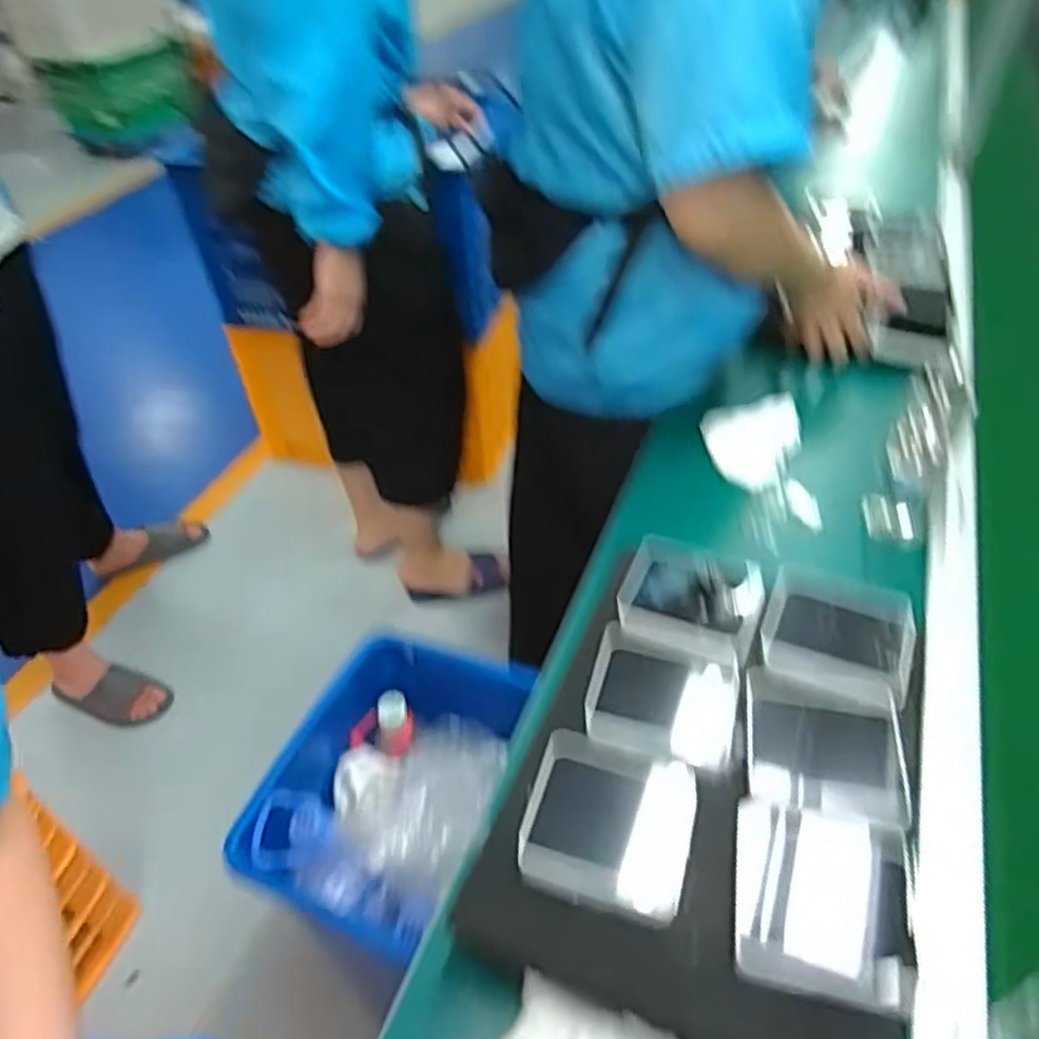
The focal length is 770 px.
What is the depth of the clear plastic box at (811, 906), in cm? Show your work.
Edges: (813, 811), (814, 996)
Actual span ≈ 10.9 cm
Apparent span = √((814 − 813)² + (996 − 811)²) = 185 px
Distance from the camera = focal length × actual span / apparent span = 770 × 10.9 / 185 = 45.4 cm
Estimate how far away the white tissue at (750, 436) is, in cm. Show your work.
Edges: (706, 450), (800, 425)
Actual span ≈ 10.9 cm
Apparent span = √((800 − 706)² + (450 − 425)²) = 97 px
Distance from the camera = focal length × actual span / apparent span = 770 × 10.9 / 97 = 86.5 cm
